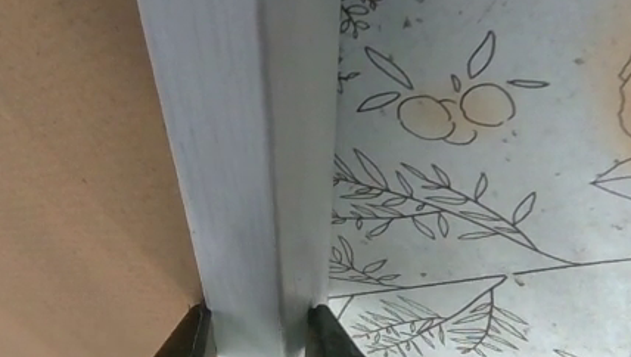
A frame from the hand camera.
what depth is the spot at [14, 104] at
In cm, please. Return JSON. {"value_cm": 13.4}
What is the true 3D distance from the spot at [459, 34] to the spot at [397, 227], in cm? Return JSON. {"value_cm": 4.6}
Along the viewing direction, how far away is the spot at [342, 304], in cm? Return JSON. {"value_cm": 15.9}
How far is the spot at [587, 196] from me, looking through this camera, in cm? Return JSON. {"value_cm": 10.7}
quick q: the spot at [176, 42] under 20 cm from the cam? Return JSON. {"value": true}
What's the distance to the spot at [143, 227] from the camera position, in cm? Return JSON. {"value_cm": 14.8}
